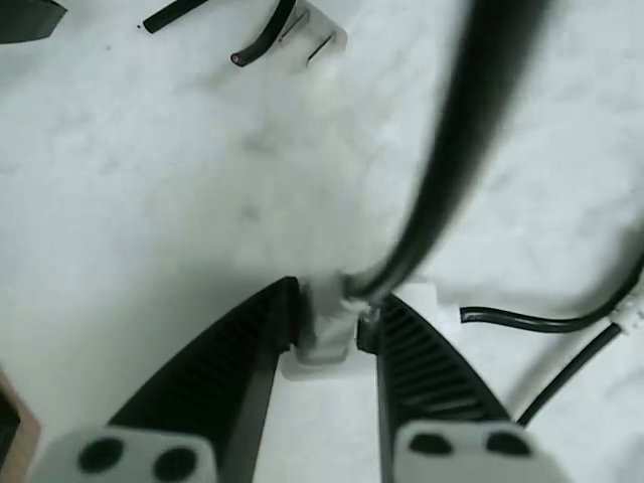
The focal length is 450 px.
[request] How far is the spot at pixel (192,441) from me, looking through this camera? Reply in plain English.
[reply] The spot at pixel (192,441) has a depth from the camera of 7.7 cm.
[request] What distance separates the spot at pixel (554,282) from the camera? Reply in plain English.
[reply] The range from the camera to the spot at pixel (554,282) is 16.4 cm.
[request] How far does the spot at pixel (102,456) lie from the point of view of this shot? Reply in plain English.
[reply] The camera is separated from the spot at pixel (102,456) by 7.4 cm.
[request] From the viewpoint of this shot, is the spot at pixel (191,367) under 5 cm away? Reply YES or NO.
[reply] NO
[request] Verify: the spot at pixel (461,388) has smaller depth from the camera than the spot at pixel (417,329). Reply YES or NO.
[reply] YES
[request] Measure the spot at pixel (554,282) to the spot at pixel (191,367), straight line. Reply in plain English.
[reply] A straight line from the spot at pixel (554,282) to the spot at pixel (191,367) would be 13.0 cm long.
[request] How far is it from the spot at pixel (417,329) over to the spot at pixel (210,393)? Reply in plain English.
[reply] The spot at pixel (417,329) and the spot at pixel (210,393) sit about 5.3 cm from each other.
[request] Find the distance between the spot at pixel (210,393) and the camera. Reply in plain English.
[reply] Seen from the camera, the spot at pixel (210,393) lies at a depth of 9.2 cm.
